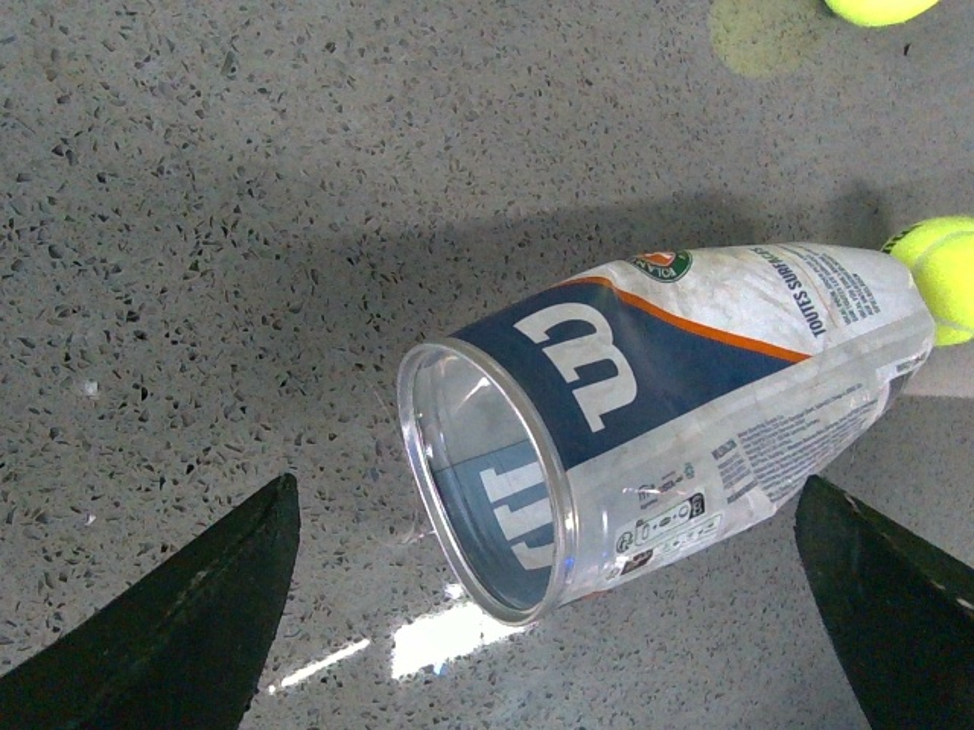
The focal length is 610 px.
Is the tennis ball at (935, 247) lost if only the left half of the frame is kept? Yes
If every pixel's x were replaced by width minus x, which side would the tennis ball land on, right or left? Left
